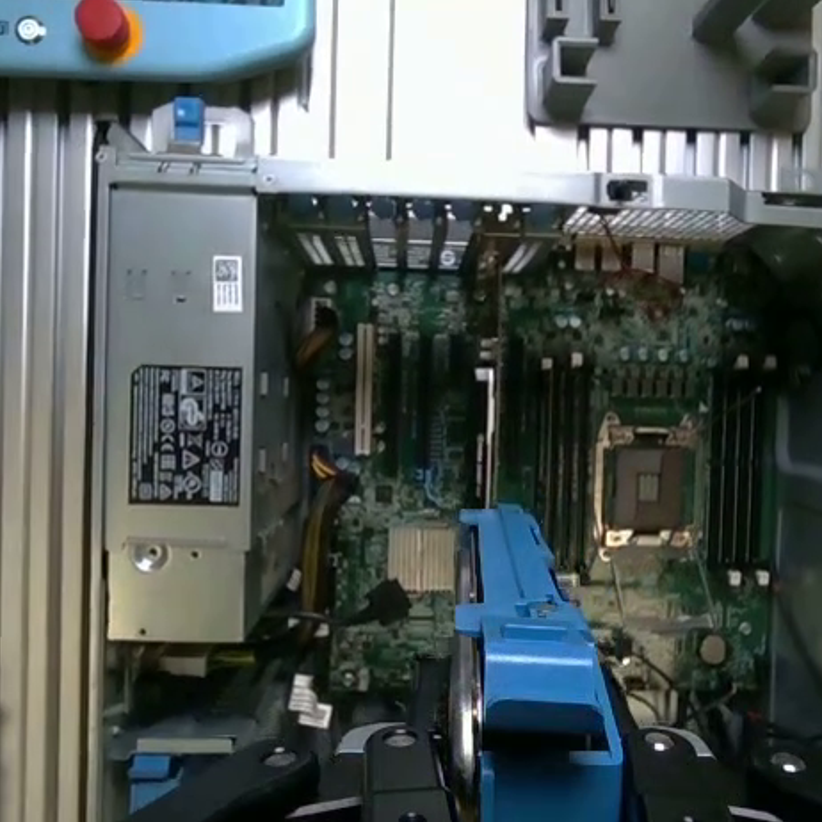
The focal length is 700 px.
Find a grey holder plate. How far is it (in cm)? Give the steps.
Location: (616, 57)
Edges: (527, 57), (815, 57)
Apparent size = 815 - 527 = 288 px
True size ≈ 19.3 cm
Distance = focal length · true size / apparent size = 700 · 19.3 / 288 = 46.9 cm
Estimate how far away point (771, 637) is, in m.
0.492
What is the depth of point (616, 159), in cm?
50.1
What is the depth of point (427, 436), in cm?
47.3
